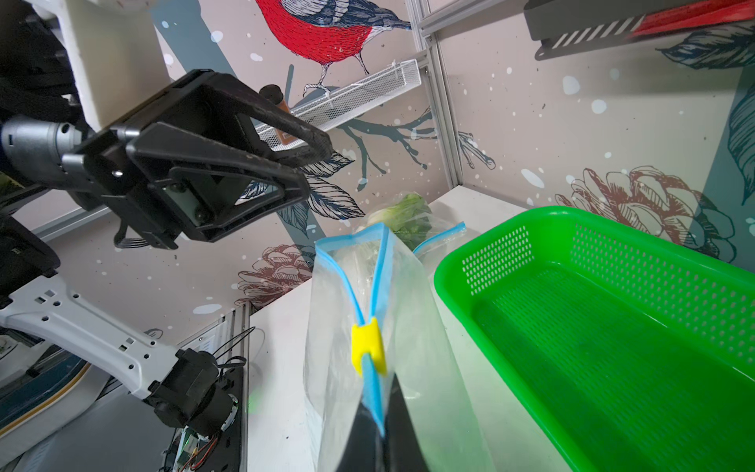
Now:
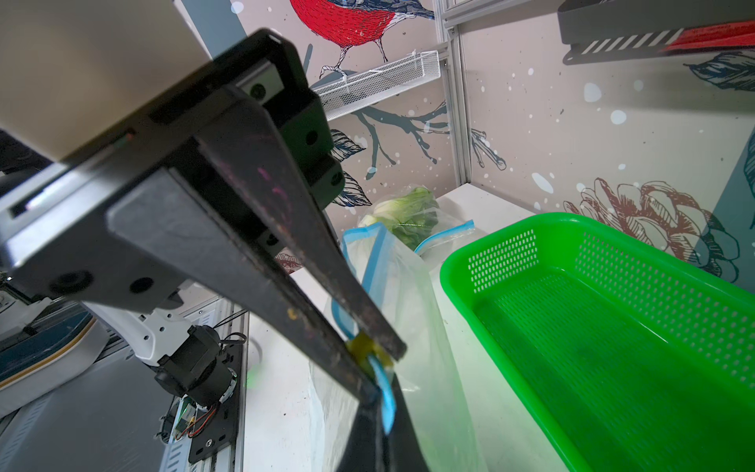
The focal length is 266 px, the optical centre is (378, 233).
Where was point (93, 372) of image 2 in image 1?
[95, 410]
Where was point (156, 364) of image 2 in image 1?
[148, 392]
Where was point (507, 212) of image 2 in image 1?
[499, 210]
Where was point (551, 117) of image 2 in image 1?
[534, 112]
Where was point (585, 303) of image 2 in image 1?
[584, 295]
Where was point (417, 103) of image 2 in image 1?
[402, 111]
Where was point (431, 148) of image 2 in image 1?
[420, 154]
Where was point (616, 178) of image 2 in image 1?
[604, 167]
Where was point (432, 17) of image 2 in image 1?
[409, 27]
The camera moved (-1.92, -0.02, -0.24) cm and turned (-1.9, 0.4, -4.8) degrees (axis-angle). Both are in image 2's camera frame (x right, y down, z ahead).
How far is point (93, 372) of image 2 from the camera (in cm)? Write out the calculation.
Same point in image 1: (95, 410)
Lens distortion: small, but non-square pixels can throw off triangulation
Depth ≈ 64.0 cm
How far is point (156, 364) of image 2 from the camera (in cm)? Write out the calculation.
Same point in image 1: (148, 392)
Lens distortion: small, but non-square pixels can throw off triangulation
Depth ≈ 38.1 cm
